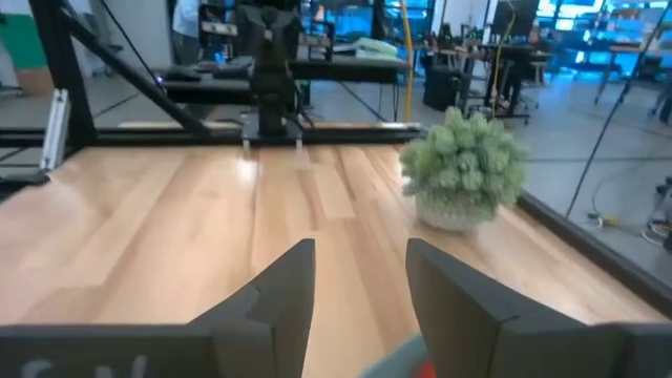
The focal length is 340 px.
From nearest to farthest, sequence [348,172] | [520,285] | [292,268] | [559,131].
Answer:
1. [292,268]
2. [520,285]
3. [348,172]
4. [559,131]

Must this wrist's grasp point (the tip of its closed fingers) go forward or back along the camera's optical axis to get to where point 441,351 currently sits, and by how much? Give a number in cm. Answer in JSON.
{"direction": "back", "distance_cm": 2.8}

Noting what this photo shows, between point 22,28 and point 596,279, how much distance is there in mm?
5344

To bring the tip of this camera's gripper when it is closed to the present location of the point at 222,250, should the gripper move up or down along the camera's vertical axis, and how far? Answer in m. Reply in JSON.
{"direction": "down", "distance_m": 0.049}

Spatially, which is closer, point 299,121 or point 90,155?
point 90,155

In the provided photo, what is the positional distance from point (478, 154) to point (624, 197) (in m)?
2.980

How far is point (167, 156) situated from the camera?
0.634 m

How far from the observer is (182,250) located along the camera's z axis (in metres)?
0.380

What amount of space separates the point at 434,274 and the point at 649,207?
323.3cm

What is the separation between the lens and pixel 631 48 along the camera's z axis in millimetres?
4779

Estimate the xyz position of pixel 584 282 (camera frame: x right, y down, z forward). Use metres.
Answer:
(0.268, 0.098, 0.359)

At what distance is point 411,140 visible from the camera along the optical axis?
30.29 inches

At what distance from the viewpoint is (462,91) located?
4.255 metres

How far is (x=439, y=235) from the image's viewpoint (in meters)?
0.430

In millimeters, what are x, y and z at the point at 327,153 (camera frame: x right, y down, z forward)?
(-11, -74, 692)

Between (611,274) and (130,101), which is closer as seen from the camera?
(611,274)

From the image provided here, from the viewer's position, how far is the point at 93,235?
398 millimetres

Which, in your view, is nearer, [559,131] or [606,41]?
[559,131]

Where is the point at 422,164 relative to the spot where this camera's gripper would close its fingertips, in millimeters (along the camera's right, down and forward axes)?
(92, -49, 281)

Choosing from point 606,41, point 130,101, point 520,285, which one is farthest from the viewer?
point 606,41

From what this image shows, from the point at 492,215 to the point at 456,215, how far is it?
0.039 m

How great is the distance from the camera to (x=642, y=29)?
4.717 metres

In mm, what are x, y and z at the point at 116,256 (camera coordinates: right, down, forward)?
(-233, 71, 364)

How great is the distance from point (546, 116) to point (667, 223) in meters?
3.113

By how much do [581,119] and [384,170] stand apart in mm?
5476

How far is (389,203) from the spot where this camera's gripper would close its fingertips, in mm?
404

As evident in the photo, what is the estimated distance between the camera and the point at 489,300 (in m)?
0.066
